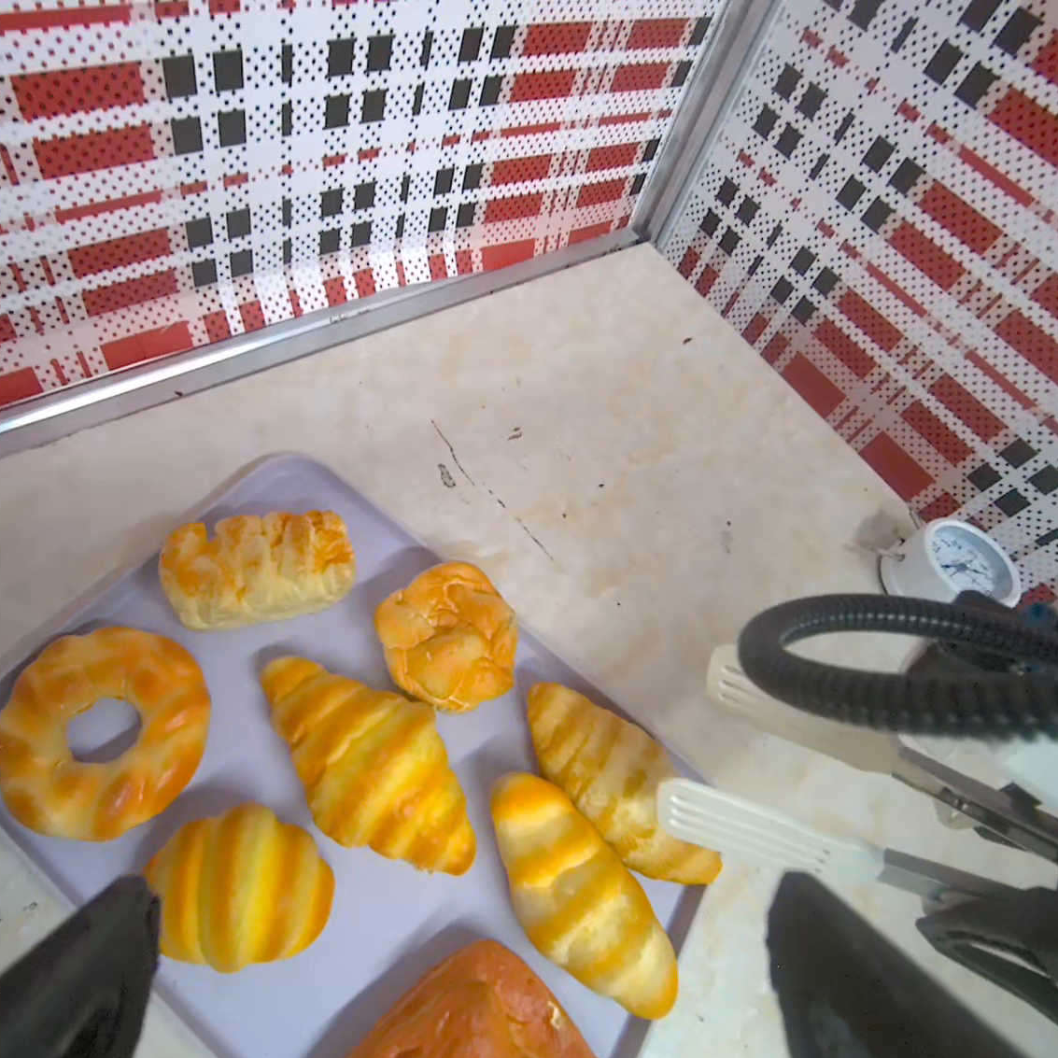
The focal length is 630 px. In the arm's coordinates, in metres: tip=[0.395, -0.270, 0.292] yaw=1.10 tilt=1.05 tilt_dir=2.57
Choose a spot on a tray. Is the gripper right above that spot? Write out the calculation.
Tray: at (277, 1017)
Where the gripper would land: (367, 973)
Error right in the picture ~ -0.042 m
Error up in the picture ~ -0.017 m
Picture right, in the arm's axes = (cos(yaw), sin(yaw)) = (cos(1.10), sin(1.10)) = (0.454, 0.891)
Picture up, in the arm's axes = (-sin(yaw), cos(yaw)) = (-0.891, 0.454)
Move = error right * picture right + error up * picture up = -0.042 * (0.454, 0.891) + (-0.017) * (-0.891, 0.454) = (-0.004, -0.045) m
Goal = tip + move = (0.395, -0.270) + (-0.004, -0.045) = (0.391, -0.315) m
Length of the move = sqrt((-0.004)**2 + (-0.045)**2) = 0.045 m
Lined up (within 0.02 m)? 0.045 >= 0.02, so no
